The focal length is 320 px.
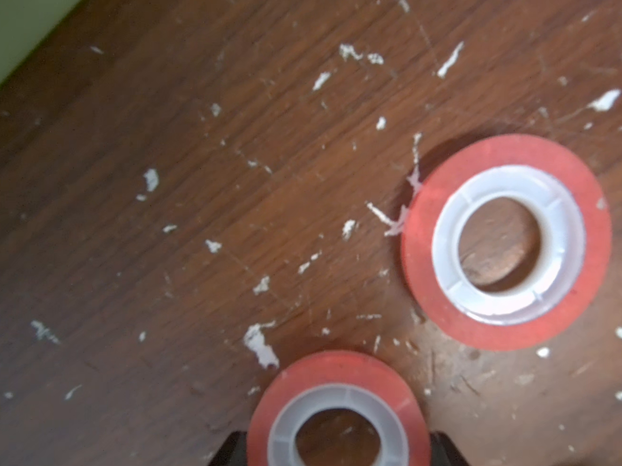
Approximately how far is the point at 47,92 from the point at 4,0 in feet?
0.06

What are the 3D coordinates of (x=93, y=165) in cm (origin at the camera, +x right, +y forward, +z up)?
(-6.1, 9.8, 1.7)

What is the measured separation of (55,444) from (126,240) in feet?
0.23

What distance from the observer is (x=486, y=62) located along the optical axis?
84 millimetres

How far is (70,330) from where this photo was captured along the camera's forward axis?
0.10 meters

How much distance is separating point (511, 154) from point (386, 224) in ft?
0.12

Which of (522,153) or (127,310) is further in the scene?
(127,310)

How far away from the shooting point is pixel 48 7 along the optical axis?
0.09 m

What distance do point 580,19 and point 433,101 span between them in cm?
4.2

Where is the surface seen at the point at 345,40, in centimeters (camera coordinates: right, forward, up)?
(1.0, 8.8, 4.8)

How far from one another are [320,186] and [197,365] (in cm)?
6.3

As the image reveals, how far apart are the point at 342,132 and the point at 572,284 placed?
0.240ft

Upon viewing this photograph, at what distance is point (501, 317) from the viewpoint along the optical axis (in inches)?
3.20

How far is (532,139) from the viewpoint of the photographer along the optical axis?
0.259 feet

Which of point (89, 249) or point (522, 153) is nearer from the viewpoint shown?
point (522, 153)

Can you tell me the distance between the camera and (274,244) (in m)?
0.09

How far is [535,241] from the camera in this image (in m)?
0.08

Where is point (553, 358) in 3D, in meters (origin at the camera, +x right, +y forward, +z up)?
(0.073, 0.087, -0.035)

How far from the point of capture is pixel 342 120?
0.09 meters

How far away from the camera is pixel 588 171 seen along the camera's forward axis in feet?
0.25
